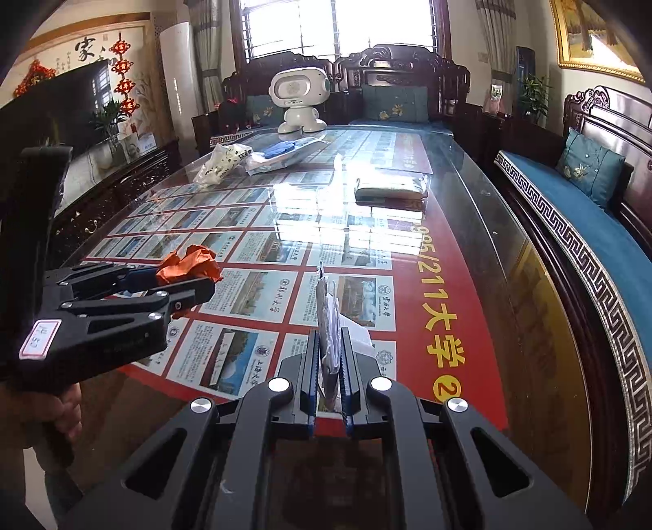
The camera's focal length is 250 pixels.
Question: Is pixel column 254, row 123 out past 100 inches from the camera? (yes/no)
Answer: no

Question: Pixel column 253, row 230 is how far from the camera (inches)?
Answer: 13.6 inches

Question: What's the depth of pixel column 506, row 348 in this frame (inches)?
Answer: 6.9 inches

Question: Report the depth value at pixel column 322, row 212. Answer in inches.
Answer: 14.6 inches

